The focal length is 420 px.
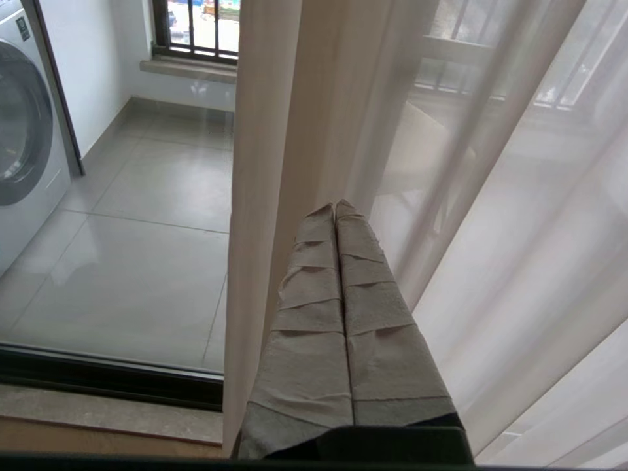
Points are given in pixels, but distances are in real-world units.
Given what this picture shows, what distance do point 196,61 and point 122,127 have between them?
18.87 inches

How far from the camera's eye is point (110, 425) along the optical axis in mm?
1082

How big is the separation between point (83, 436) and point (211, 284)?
58.5cm

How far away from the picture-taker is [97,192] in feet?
5.514

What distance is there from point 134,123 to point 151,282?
37.73 inches

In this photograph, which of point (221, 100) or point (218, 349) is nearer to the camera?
point (218, 349)

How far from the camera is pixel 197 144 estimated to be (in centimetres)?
197.4

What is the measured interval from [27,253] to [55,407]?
610mm

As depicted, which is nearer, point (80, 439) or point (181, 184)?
point (80, 439)

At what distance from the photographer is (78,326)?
1275 millimetres

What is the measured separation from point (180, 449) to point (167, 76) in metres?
1.663

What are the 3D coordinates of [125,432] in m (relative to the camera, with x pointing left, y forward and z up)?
(0.495, 1.078, -0.516)

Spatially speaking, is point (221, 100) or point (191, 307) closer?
point (191, 307)

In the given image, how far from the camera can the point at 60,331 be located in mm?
1256

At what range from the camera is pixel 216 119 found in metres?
2.124

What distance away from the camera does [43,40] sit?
1.350m

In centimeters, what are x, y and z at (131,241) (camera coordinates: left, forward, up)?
(67.9, 154.2, -2.3)

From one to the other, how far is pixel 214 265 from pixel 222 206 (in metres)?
0.310

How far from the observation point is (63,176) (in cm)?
159.8

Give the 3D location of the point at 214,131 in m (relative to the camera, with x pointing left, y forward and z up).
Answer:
(0.487, 2.050, 0.506)

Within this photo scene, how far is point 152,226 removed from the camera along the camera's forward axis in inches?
63.20
